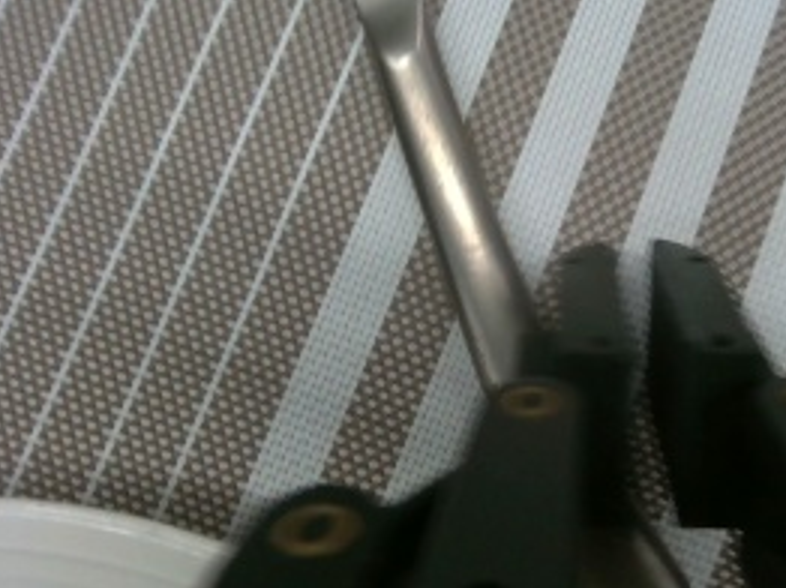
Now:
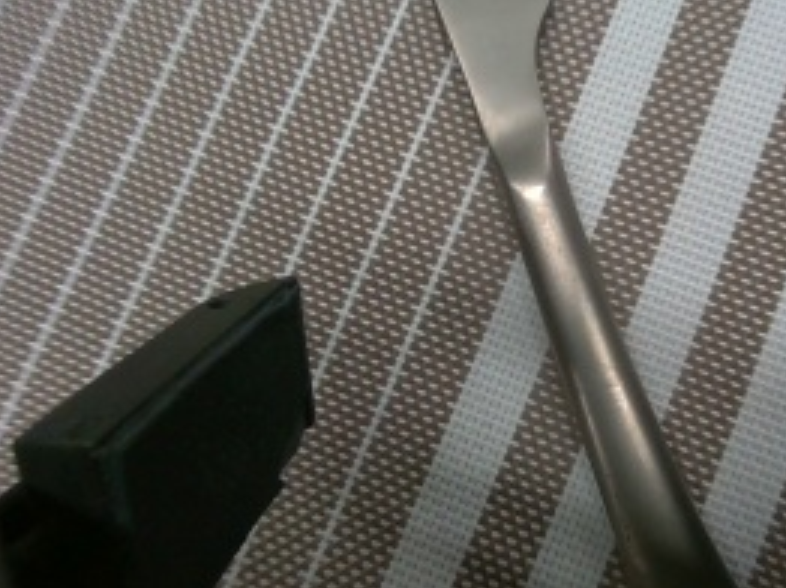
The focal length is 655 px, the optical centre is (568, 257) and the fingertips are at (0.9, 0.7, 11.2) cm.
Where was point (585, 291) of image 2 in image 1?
[454, 159]
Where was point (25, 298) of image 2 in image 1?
out of view
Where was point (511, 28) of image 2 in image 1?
out of view
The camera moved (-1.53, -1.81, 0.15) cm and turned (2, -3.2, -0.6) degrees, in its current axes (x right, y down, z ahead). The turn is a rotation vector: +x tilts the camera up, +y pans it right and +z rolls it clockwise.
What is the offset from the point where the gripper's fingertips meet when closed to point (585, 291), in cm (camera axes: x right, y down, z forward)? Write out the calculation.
In image 1: (454, 159)
Lens distortion: small
With the camera's turn undone = (454, 159) rotated by (-2, 3.2, 0.6) degrees = (493, 182)
Parallax in y = 182 - 291 = -109 px
Pixels from centre = 182 - 257 = -75 px
Depth = (focal length · move down - pixels from centre · move ahead) / parallax = (655 · (-1.81) - (-75) · 0.15) / (-109) = (-1185.55 - (-11.25)) / (-109) = -1174.3 / (-109) = 10.8 cm
Right of the camera = (x - centre x) · depth / focal length = (585 - 568) · 10.8 / 655 = 0.3 cm
Down from the camera = (y - centre y) · depth / focal length = (291 - 257) · 10.8 / 655 = 0.6 cm
From the fingertips = (right, down, depth) - fingertips = (0.3, 0.6, 10.8) - (0.9, 0.7, 11.2) = (-0.6, -0.1, -0.4) cm
Between the fingers? yes
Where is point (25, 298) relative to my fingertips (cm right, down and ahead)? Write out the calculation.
In image 1: out of view, so can't triangulate
Estimated depth ≈ 11.9 cm
Right of the camera = (x - centre x) · depth / focal length = (25 - 568) · 11.9 / 655 = -9.9 cm
Down from the camera = (y - centre y) · depth / focal length = (298 - 257) · 11.9 / 655 = 0.7 cm
From the fingertips = (right, down, depth) - fingertips = (-9.9, 0.7, 11.9) - (0.9, 0.7, 11.2) = (-10.8, 0.0, 0.7) cm
Between the fingers? no
